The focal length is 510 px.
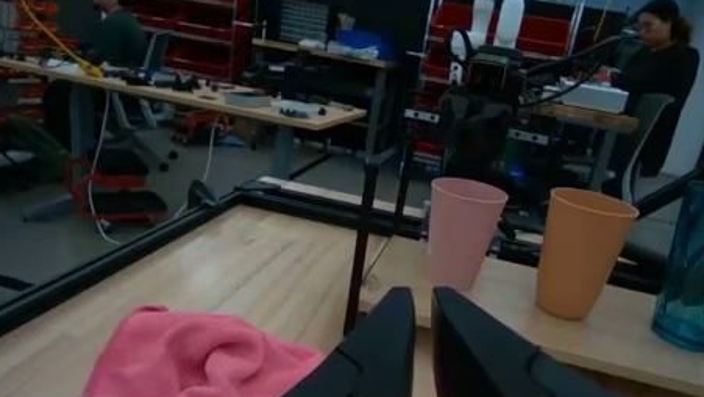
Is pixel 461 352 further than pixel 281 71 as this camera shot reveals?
No

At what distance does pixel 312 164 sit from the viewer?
153.67 inches

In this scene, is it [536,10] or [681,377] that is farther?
[536,10]

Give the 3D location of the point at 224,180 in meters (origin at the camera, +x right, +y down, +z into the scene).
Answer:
(-0.809, -0.109, 3.291)

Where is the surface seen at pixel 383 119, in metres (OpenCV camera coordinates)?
(0.250, -0.610, 3.990)

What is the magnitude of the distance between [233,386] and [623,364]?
1.126 ft

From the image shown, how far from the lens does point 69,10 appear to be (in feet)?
14.261

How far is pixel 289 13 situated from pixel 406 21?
0.934 m

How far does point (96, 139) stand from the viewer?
2733 millimetres

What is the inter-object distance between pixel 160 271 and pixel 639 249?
742mm

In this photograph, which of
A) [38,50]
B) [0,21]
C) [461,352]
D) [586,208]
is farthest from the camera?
[38,50]

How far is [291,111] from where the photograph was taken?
2128mm

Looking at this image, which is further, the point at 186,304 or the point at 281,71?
the point at 281,71

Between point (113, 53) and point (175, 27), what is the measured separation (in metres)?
1.346

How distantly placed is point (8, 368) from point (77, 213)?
2.571 m

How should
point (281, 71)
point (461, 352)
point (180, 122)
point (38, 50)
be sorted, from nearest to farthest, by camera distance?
1. point (461, 352)
2. point (281, 71)
3. point (38, 50)
4. point (180, 122)

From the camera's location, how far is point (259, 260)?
25.51 inches

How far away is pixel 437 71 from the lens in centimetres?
379.2

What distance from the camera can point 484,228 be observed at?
51.4cm

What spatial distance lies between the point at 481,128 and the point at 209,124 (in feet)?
11.651

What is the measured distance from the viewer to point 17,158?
9.409 ft

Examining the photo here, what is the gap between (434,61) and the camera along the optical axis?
3.790 m

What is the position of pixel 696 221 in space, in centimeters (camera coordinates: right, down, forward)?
(33.8, 2.2, 47.1)
